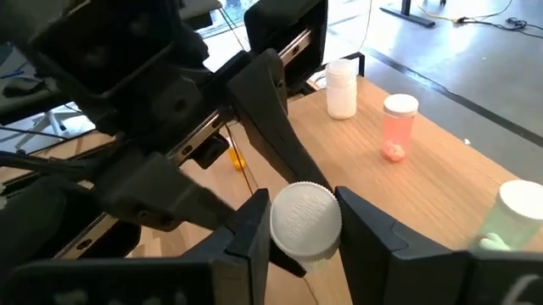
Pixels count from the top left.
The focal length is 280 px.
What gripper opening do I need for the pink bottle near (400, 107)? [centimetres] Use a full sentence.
Side to side, the width of the pink bottle near (400, 107) is about 2.4 centimetres.

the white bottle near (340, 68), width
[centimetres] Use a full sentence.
The true width of the white bottle near (340, 68) is 3.4 centimetres.

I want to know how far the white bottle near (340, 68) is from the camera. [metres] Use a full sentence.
Seen from the camera, the white bottle near (340, 68) lies at a depth of 0.286 metres.

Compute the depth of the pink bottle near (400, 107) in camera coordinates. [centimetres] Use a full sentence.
The depth of the pink bottle near (400, 107) is 22.1 centimetres.

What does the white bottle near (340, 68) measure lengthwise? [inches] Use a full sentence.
The overall length of the white bottle near (340, 68) works out to 2.5 inches.

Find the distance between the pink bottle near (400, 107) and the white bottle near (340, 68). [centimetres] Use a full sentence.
The Euclidean distance from the pink bottle near (400, 107) to the white bottle near (340, 68) measures 9.0 centimetres.

